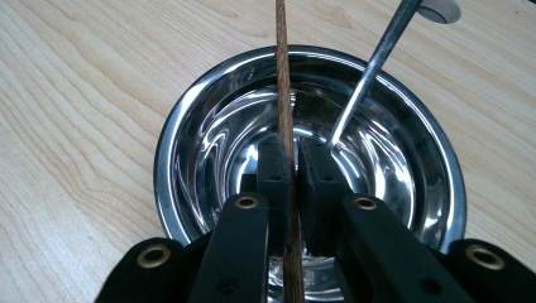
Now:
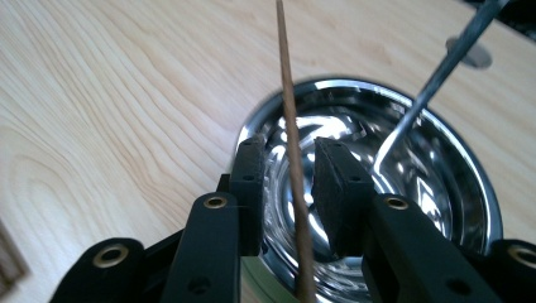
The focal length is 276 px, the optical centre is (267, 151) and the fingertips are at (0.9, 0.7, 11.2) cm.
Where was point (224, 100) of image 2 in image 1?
[165, 87]
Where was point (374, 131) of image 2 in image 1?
[328, 104]
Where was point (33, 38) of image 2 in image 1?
out of view
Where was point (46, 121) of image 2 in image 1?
out of view
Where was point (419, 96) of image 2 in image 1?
[371, 61]
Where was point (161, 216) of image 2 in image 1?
[99, 226]
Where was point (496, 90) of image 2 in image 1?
[465, 45]
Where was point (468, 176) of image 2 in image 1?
[429, 144]
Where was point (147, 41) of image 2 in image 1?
[74, 28]
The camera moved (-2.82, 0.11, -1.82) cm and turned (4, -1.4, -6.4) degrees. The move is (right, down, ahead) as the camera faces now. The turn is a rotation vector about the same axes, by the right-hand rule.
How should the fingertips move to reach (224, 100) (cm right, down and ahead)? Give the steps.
Match in image 1: (165, 87)
Lens distortion: small
With the camera's turn undone = (165, 87) rotated by (-4, 1.4, 6.4) degrees = (181, 97)
Parallax in x = 181 - 224 = -43 px
Pixels from centre = 181 - 267 = -86 px
Depth = (focal length * move right - pixels from centre * move ahead) / parallax = (276 * (-2.82) - (-86) * (-1.82)) / (-43) = (-778.32 - 156.52) / (-43) = -934.84 / (-43) = 21.7 cm
Right of the camera = (x - centre x) * depth / focal length = (224 - 267) * 21.7 / 276 = -3.4 cm
Down from the camera = (y - centre y) * depth / focal length = (100 - 151) * 21.7 / 276 = -4.0 cm
From the fingertips = (right, down, depth) - fingertips = (-3.4, -4.0, 21.7) - (0.9, 0.7, 11.2) = (-4.3, -4.7, 10.5) cm
Between the fingers? no
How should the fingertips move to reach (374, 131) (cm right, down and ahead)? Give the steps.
Match in image 1: (328, 104)
Lens distortion: small
With the camera's turn undone = (328, 104) rotated by (-4, 1.4, 6.4) degrees = (338, 131)
Parallax in x = 338 - 374 = -36 px
Pixels from centre = 338 - 267 = 71 px
Depth = (focal length * move right - pixels from centre * move ahead) / parallax = (276 * (-2.82) - 71 * (-1.82)) / (-36) = (-778.32 - (-129.22)) / (-36) = -649.1 / (-36) = 18.0 cm
Right of the camera = (x - centre x) * depth / focal length = (374 - 267) * 18.0 / 276 = 7.0 cm
Down from the camera = (y - centre y) * depth / focal length = (131 - 151) * 18.0 / 276 = -1.3 cm
From the fingertips = (right, down, depth) - fingertips = (7.0, -1.3, 18.0) - (0.9, 0.7, 11.2) = (6.1, -2.0, 6.8) cm
Between the fingers? no
